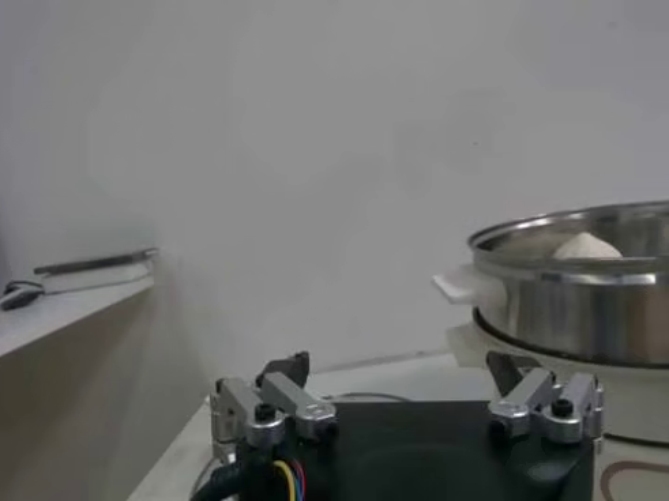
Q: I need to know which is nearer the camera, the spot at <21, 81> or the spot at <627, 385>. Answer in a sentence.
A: The spot at <627, 385> is closer.
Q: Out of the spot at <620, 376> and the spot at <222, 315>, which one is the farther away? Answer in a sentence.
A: The spot at <222, 315> sits farther back.
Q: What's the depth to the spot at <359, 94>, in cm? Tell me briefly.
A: About 66.8 cm from the camera.
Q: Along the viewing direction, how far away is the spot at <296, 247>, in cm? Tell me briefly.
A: 71.7 cm from the camera.
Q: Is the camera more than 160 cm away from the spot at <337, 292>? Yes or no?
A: No
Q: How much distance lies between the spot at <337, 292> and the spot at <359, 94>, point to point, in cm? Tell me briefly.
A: Approximately 30.5 cm.
